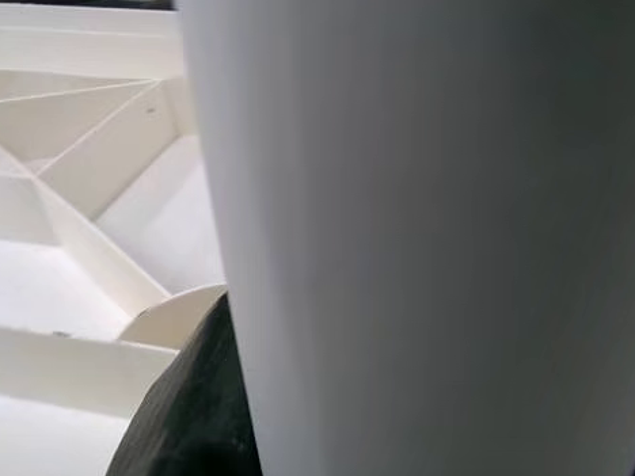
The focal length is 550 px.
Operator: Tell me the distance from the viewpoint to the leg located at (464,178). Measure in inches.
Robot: Around 1.7 in
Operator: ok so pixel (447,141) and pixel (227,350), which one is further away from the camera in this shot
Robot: Pixel (227,350)
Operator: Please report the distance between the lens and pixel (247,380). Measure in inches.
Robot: Around 2.4 in
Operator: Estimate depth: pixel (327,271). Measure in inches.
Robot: Around 2.0 in
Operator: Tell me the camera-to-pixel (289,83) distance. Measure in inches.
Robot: Around 1.8 in
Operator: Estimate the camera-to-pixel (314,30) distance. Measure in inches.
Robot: Around 1.7 in
